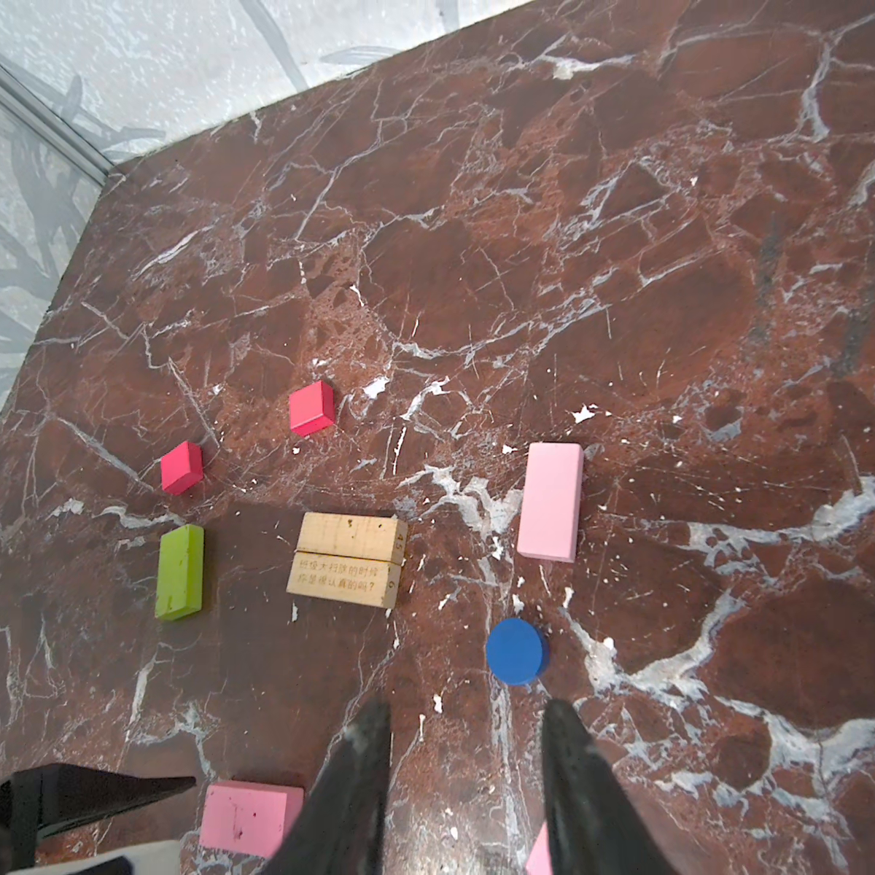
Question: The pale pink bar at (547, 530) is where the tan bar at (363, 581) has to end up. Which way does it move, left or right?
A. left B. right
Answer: B

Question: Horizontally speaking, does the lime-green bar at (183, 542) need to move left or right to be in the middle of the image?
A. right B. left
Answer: A

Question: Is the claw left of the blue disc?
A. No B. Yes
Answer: B

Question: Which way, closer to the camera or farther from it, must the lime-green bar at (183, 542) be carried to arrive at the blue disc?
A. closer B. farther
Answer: A

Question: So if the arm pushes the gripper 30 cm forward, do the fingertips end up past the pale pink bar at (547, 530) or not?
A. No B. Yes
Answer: B

